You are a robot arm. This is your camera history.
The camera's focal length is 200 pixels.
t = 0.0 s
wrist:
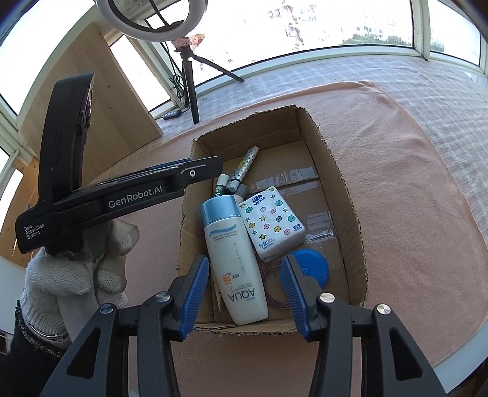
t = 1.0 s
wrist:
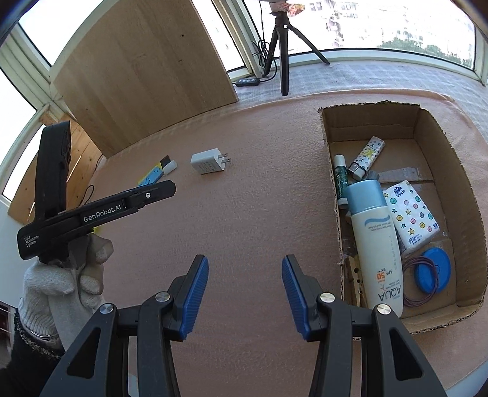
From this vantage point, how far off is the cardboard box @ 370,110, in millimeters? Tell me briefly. Estimated at 206 mm.
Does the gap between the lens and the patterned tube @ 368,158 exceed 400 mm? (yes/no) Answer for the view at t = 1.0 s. no
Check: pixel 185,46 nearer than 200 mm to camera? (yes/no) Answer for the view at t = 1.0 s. no
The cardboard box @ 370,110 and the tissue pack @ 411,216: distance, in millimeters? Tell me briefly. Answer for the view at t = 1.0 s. Straight line: 149 mm.
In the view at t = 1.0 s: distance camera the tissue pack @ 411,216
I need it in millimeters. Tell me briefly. Close to 146 mm.
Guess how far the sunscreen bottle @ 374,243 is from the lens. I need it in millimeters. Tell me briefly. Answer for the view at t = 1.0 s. Approximately 144 mm.
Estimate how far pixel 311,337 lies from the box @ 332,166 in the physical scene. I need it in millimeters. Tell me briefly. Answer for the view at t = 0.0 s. Looks like 169 mm.
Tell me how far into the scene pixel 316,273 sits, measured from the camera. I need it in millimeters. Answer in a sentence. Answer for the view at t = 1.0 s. It's roughly 192 mm from the lens.
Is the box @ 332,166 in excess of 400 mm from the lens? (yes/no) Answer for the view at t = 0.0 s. no
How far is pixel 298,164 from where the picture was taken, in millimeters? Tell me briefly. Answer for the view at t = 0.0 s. Roughly 267 mm.
